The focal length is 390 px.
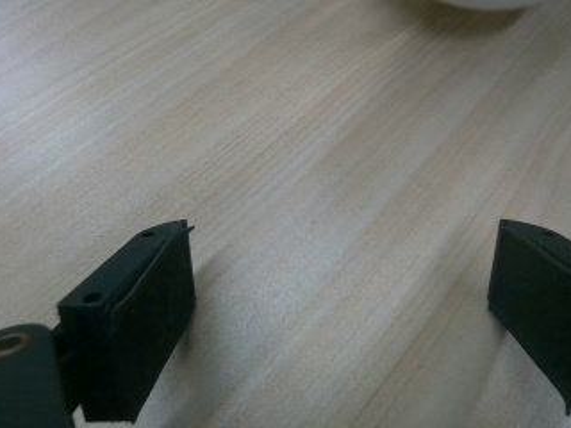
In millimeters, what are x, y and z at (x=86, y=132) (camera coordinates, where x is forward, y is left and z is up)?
(137, 68, 28)

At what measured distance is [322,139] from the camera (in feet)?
0.429

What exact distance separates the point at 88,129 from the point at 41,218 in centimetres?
3.5

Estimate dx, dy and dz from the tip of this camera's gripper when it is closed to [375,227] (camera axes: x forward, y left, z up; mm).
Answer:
(2, -9, 4)

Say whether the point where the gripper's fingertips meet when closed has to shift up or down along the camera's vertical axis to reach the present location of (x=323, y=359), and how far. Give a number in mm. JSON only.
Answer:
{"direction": "down", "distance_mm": 29}

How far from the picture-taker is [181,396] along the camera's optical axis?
0.312 ft

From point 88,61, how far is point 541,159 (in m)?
0.170

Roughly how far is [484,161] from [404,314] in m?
0.060

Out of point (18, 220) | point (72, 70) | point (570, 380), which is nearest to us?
point (570, 380)

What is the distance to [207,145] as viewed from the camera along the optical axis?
0.433ft

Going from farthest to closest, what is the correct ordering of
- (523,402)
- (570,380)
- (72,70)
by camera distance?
(72,70) → (523,402) → (570,380)

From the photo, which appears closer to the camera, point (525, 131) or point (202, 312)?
point (202, 312)

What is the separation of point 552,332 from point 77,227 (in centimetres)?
12.4

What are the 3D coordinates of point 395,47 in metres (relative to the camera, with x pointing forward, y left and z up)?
(0.152, -0.044, 0.067)

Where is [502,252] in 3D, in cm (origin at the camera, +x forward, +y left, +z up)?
(8.3, -4.8, -0.9)

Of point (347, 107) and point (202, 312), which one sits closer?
point (202, 312)

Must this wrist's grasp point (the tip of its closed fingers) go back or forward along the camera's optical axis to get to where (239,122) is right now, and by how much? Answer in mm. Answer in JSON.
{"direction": "forward", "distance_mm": 24}

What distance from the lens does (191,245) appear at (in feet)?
0.376

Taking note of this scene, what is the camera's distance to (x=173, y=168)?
12.8 cm

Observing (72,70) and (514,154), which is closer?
(514,154)

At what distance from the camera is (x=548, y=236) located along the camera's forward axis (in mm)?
77

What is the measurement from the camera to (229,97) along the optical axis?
0.142m

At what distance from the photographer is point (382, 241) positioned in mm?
112

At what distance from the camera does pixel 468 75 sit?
14.3 centimetres

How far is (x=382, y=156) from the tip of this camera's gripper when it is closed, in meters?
0.034

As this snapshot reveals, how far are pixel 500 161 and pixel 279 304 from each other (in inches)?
3.39

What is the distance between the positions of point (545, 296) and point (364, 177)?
0.209ft
